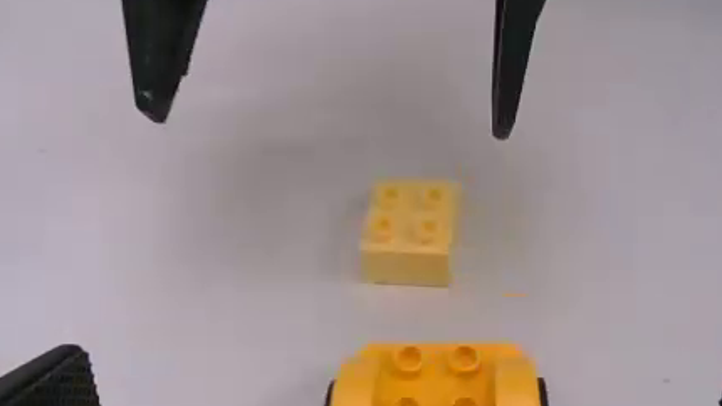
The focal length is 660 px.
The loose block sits 13.9 cm from the gripper's fingertips.
